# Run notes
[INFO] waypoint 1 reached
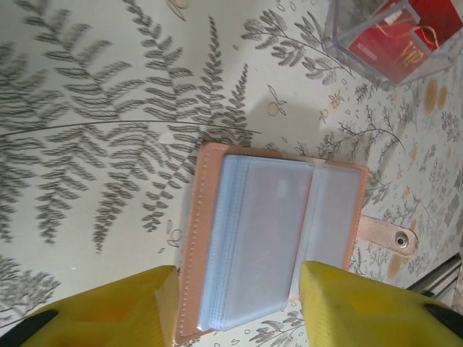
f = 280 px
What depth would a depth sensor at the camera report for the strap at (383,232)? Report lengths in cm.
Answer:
22.4 centimeters
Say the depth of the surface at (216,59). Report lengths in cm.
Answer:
13.3 centimeters
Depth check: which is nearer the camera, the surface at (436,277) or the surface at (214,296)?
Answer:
the surface at (214,296)
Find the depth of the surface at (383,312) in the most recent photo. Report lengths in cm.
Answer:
6.2 centimeters
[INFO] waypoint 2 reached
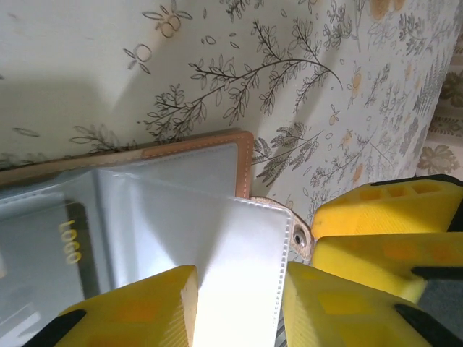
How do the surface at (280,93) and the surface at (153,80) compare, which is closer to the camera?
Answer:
the surface at (153,80)
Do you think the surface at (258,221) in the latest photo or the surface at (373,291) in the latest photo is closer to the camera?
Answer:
the surface at (373,291) in the latest photo
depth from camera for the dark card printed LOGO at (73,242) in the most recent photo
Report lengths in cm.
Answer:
8.7 centimeters
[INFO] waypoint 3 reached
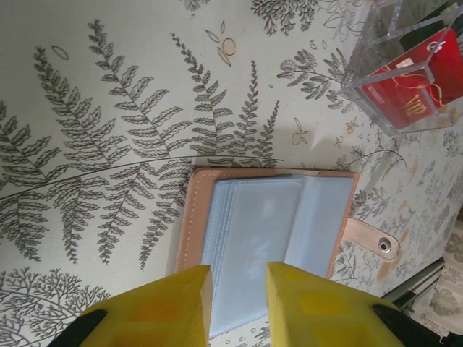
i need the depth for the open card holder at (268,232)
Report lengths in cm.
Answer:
16.6 centimeters
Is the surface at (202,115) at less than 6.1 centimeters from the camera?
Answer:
nope
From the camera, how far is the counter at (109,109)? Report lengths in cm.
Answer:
10.3 centimeters
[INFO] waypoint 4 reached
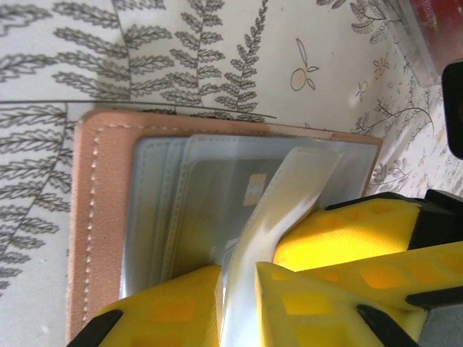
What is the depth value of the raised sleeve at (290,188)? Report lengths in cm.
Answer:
11.3 centimeters
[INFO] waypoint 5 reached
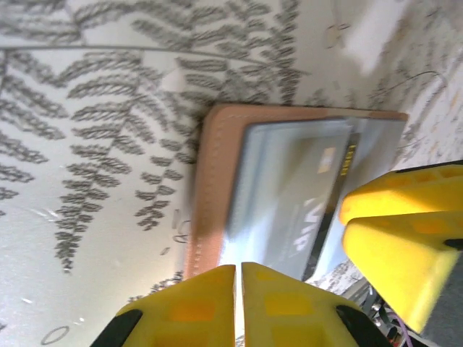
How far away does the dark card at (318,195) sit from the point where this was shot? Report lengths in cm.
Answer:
12.9 centimeters
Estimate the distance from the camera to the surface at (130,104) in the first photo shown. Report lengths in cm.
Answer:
11.2 centimeters
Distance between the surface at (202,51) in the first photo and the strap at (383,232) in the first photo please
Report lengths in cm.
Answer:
19.5 centimeters
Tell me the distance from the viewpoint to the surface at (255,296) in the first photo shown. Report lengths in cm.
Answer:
16.0 centimeters
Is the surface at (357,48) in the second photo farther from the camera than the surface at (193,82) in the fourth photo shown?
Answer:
yep
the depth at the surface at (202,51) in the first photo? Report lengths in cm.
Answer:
12.8 centimeters
